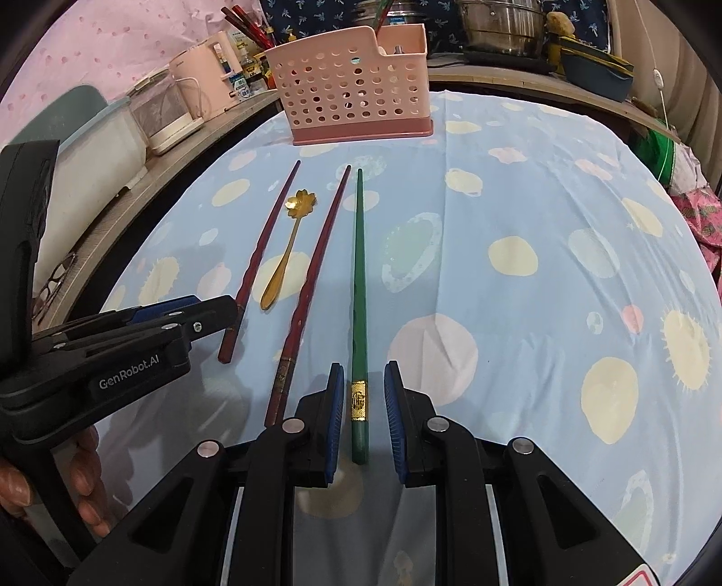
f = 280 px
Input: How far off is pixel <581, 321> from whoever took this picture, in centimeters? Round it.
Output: Maybe 12 centimeters.
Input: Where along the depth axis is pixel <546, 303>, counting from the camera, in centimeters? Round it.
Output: Its depth is about 14 centimeters.
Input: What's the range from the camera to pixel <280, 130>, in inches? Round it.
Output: It's 15 inches away.
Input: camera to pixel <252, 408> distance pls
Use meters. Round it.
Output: Depth: 0.14 meters.
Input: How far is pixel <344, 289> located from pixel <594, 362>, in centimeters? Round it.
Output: roughly 15 centimeters
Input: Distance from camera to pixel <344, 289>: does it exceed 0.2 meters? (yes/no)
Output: No
